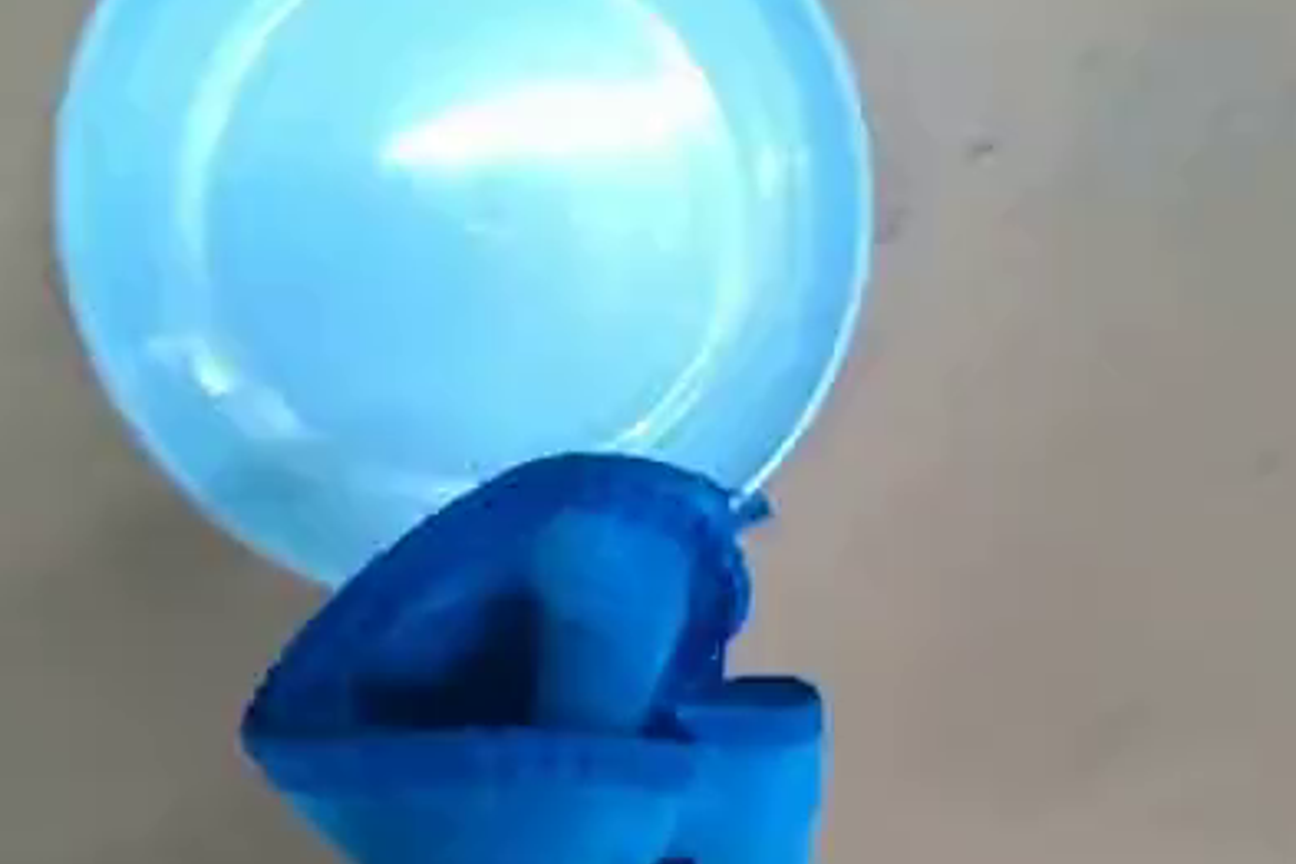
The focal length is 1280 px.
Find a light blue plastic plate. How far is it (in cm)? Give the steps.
Position in the image: (466, 176)
Edge pixels: (59, 252), (847, 75)
Span in the image = √((847 - 59)² + (252 - 75)²) = 808 px
Actual span ≈ 19.6 cm
Depth = focal length · actual span / span in the image = 1280 · 19.6 / 808 = 31.0 cm
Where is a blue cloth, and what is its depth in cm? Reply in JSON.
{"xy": [575, 776], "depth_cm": 12.9}
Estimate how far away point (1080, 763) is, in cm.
40.9
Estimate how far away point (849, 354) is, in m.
0.36
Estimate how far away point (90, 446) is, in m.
0.33
